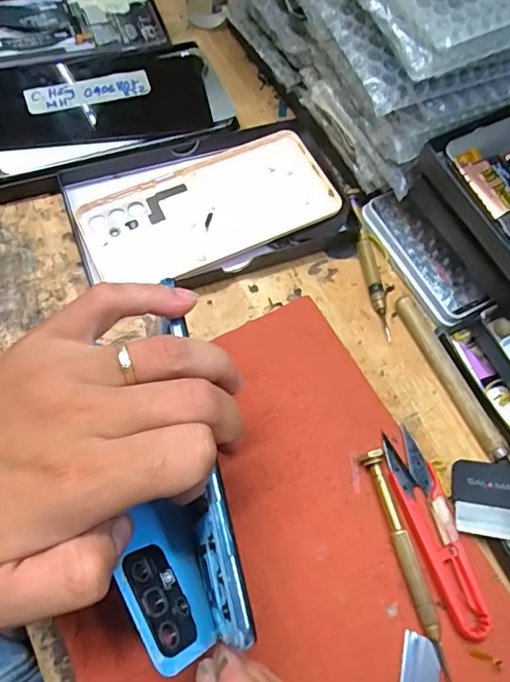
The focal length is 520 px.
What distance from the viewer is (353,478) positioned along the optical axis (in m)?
0.284

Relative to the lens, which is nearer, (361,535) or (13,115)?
(361,535)

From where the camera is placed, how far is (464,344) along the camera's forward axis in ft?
1.064

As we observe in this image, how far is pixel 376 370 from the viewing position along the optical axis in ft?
1.039

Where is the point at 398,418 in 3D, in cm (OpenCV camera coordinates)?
(8.2, 4.5, 30.5)

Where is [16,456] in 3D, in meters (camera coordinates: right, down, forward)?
(-0.084, 0.040, 0.178)

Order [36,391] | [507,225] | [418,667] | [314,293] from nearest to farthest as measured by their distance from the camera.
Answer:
1. [36,391]
2. [418,667]
3. [507,225]
4. [314,293]

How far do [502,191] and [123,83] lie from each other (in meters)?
0.252

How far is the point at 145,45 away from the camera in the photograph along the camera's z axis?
1.244 feet

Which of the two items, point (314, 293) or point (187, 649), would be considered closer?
point (187, 649)

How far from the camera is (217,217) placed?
13.26 inches

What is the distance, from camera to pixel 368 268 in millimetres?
340

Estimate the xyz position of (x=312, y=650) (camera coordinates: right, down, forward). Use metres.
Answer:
(0.027, 0.147, 0.250)

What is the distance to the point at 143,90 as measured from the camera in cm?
35.5

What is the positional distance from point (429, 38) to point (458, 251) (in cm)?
13.2

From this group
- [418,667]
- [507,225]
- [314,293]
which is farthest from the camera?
[314,293]

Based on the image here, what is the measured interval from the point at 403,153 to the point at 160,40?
8.41 inches

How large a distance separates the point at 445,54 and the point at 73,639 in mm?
320

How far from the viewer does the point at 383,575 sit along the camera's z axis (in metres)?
0.267

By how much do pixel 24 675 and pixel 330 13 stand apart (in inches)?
18.50

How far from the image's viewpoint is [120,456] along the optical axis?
177mm

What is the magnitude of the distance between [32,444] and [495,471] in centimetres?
23.8

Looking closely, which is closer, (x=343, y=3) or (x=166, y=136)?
(x=343, y=3)
